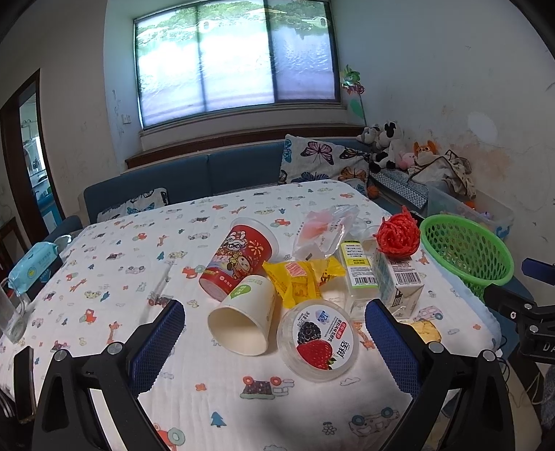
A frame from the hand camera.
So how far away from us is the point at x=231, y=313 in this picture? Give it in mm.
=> It's 231 millimetres away.
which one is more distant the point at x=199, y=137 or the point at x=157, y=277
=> The more distant is the point at x=199, y=137.
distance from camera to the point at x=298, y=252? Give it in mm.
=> 360 millimetres from the camera.
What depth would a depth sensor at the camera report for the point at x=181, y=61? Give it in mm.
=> 1599 millimetres or so.
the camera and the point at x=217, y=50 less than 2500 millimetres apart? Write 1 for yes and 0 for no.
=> 1
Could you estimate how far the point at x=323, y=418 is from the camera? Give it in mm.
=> About 153 millimetres.
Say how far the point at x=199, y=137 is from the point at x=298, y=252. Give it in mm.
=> It comes to 1930 millimetres.
